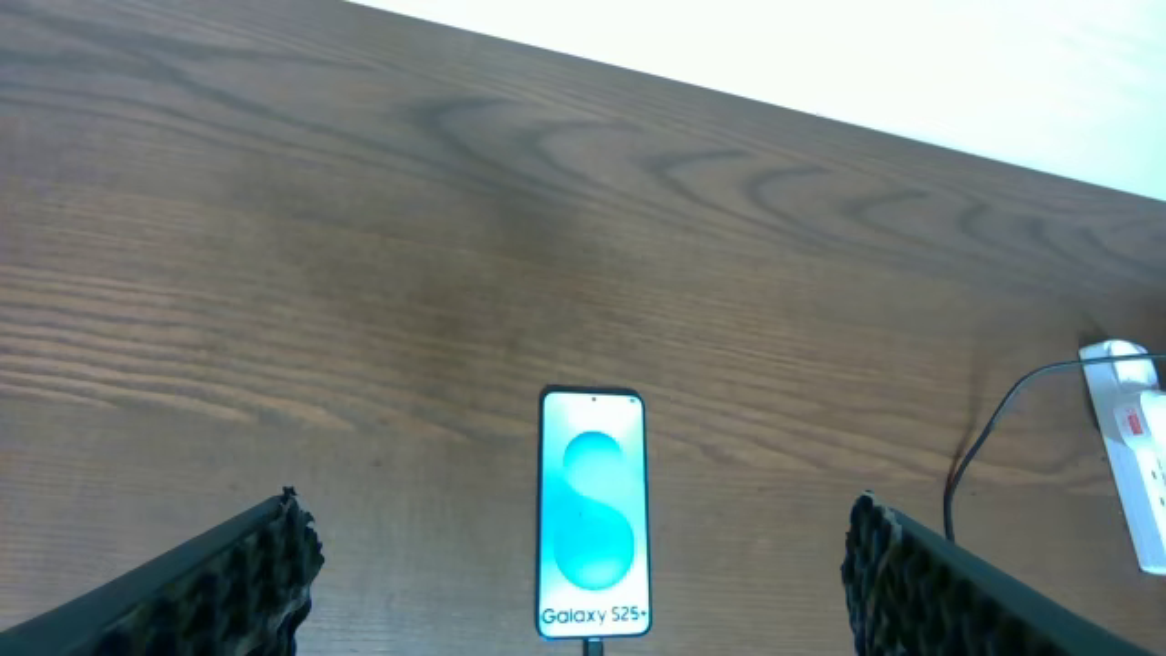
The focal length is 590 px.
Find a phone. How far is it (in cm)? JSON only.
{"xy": [593, 574], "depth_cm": 38.4}
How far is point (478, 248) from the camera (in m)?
0.448
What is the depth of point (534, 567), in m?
0.383
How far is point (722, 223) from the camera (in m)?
0.516
